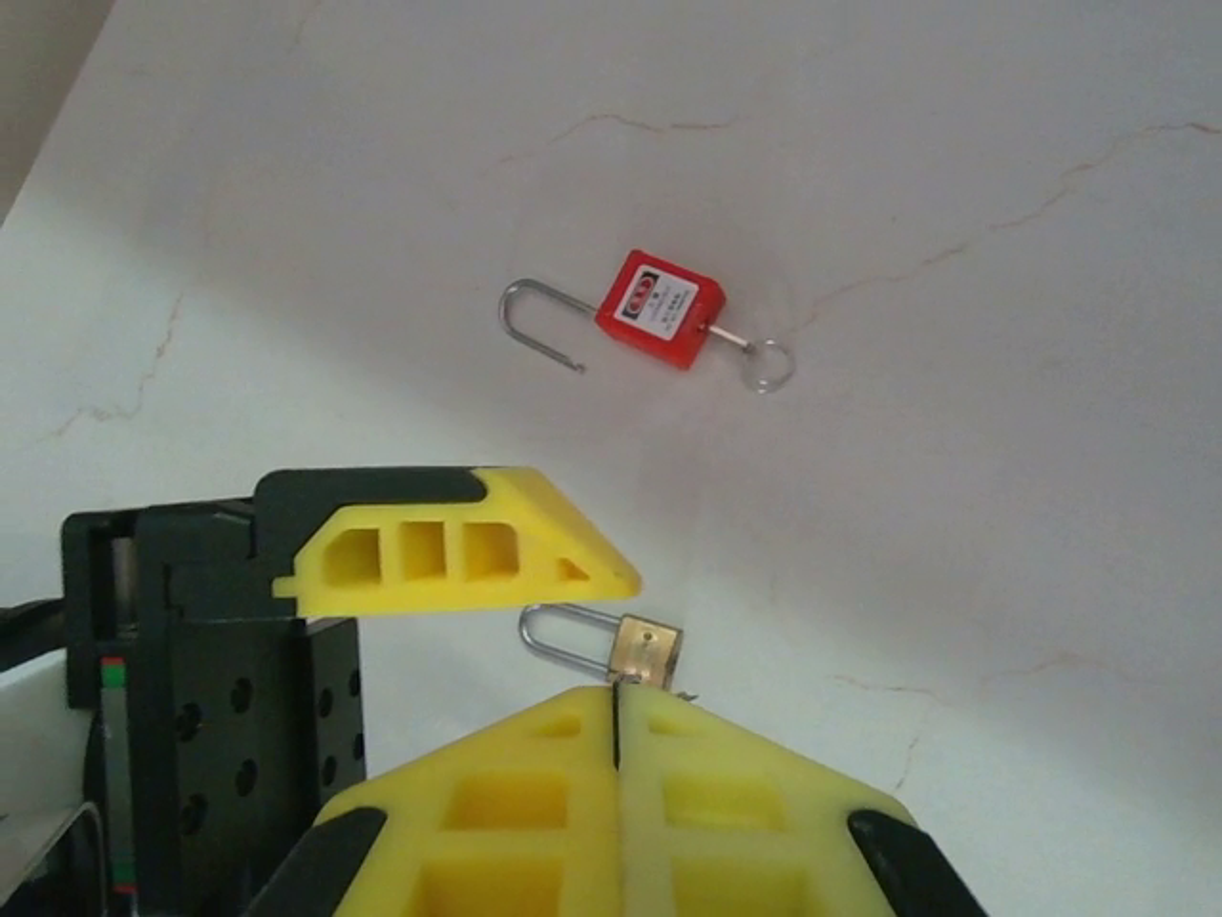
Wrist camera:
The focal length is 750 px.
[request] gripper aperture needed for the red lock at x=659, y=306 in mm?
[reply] 47mm
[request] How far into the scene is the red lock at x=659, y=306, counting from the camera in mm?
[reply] 327mm
